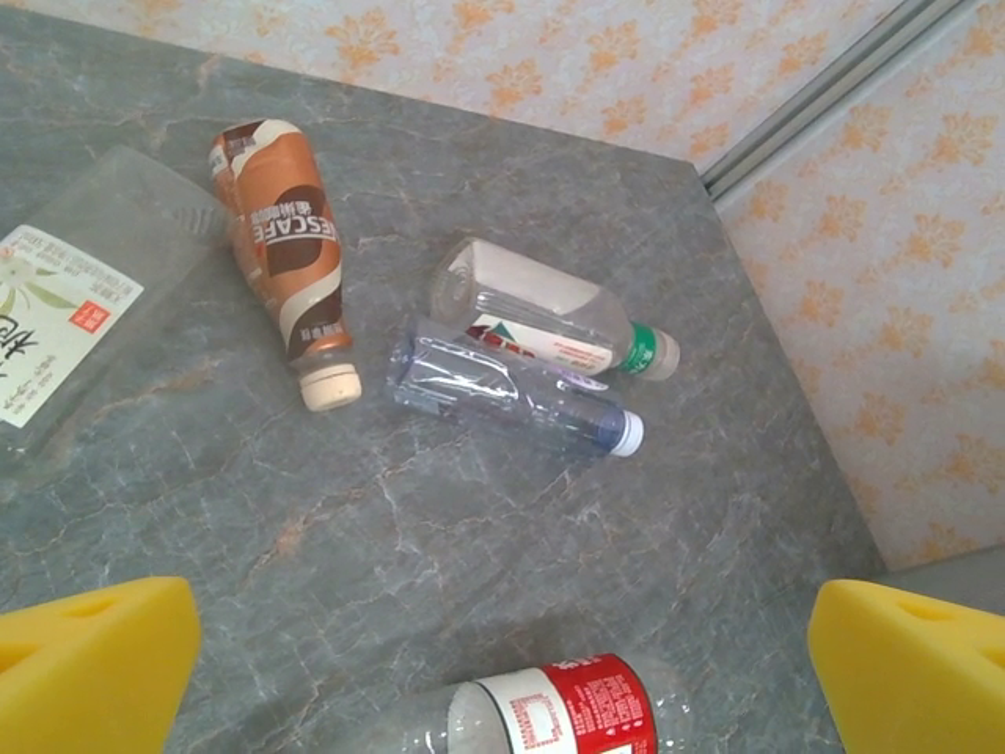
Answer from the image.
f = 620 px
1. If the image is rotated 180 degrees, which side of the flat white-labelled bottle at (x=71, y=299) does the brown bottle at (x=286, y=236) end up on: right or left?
left
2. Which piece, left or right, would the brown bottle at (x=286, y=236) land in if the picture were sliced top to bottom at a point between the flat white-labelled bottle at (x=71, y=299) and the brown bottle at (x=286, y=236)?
right
